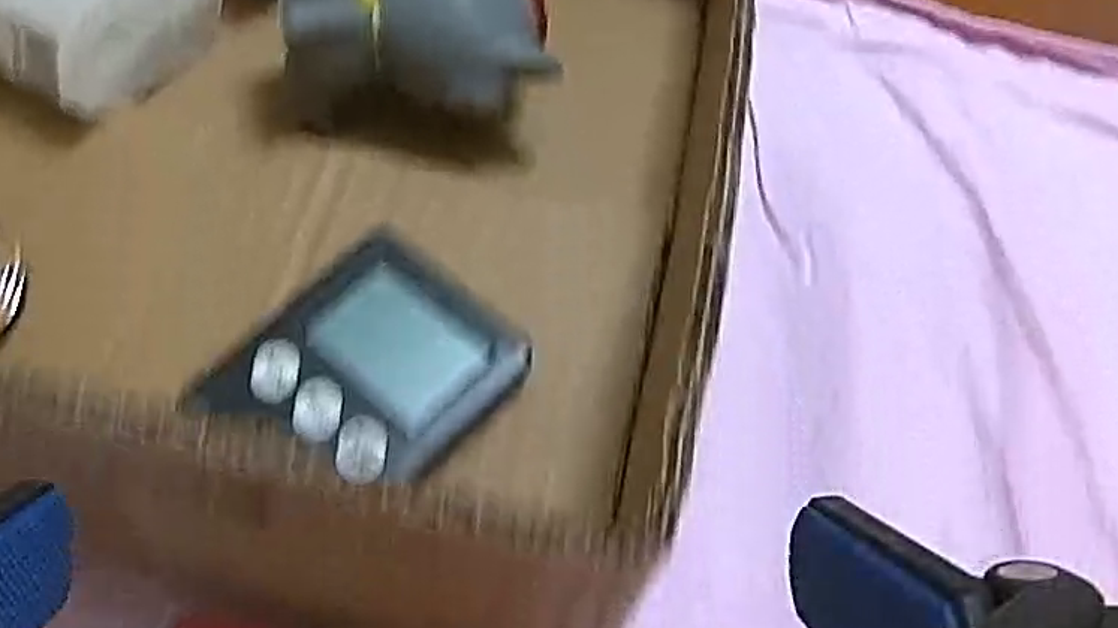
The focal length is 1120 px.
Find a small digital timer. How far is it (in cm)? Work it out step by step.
Position in the image: (376, 350)
Endpoints: (286, 304), (444, 461)
Size in the image = √((444 − 286)² + (461 − 304)²) = 223 px
True size ≈ 5.3 cm
Depth = focal length × true size ÷ size in the image = 1120 × 5.3 ÷ 223 = 26.6 cm
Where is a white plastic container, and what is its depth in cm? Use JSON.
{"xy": [56, 2], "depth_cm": 27.7}
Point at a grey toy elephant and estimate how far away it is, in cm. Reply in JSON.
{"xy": [412, 23], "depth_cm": 28.6}
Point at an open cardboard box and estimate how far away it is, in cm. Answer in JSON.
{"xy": [445, 545], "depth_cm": 17.8}
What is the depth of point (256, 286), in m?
0.27
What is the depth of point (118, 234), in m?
0.28
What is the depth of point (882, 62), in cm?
35.9
